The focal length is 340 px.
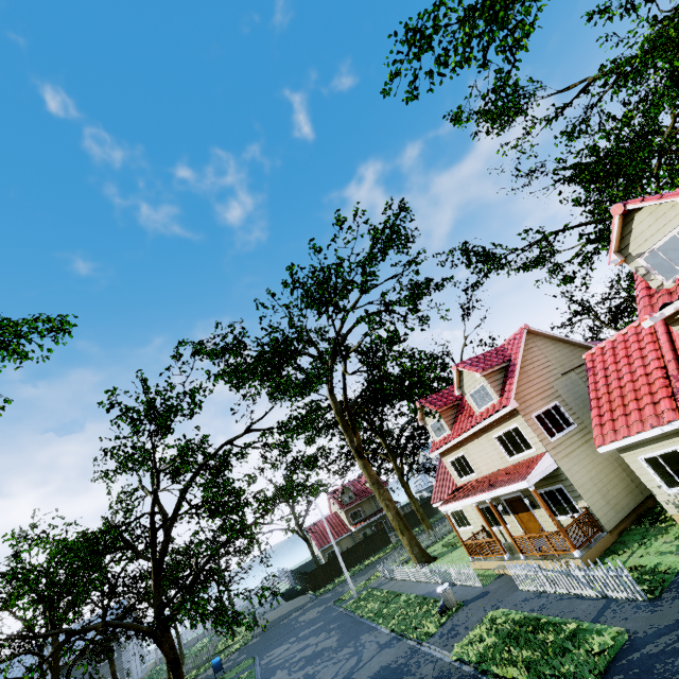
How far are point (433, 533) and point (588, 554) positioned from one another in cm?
2092

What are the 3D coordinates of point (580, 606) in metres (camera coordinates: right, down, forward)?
(7.81, 8.63, 10.98)

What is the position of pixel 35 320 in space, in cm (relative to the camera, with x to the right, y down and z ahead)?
(-1426, -87, 1592)

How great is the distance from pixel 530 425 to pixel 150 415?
1574cm

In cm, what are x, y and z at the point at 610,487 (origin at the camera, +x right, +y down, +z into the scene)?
(1185, 647, 1484)

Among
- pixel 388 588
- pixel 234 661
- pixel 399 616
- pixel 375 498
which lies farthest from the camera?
pixel 375 498

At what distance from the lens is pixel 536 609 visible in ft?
39.9

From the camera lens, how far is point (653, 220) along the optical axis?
9906 millimetres

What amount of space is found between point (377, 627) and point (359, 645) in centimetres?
161

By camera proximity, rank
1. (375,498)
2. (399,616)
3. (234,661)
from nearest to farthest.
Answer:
(399,616) → (234,661) → (375,498)

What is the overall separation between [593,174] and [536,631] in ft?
85.2

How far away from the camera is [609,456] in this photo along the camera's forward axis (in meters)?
15.7

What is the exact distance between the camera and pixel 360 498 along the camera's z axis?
51.6 meters

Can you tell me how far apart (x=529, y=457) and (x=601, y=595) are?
5.82m

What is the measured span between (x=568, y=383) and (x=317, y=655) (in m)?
21.0

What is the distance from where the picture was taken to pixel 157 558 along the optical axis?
13016mm

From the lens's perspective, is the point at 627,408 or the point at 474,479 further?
the point at 474,479

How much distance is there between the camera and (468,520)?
75.9ft

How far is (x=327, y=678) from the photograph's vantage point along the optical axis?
53.1 ft

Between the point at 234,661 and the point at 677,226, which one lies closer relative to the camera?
the point at 677,226

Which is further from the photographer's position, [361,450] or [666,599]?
[361,450]

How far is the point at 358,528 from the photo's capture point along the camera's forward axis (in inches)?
1877

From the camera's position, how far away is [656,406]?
1188cm
